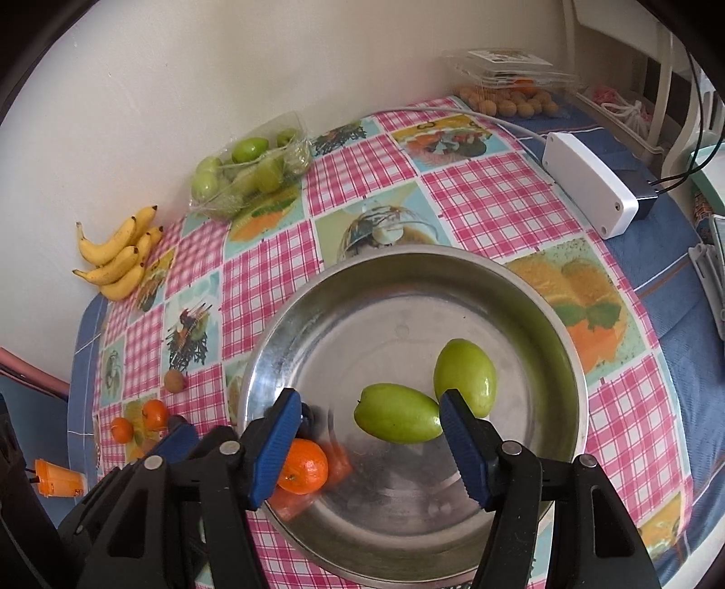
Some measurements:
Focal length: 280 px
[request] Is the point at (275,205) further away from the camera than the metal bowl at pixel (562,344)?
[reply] Yes.
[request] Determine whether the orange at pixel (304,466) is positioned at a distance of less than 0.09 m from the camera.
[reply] No.
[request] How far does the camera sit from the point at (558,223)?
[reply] Around 20.1 cm.
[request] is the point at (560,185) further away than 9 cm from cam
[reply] Yes.
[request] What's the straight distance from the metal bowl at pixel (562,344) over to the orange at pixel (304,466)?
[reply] Around 18.0 cm.
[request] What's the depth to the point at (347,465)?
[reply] Around 18.2 cm.
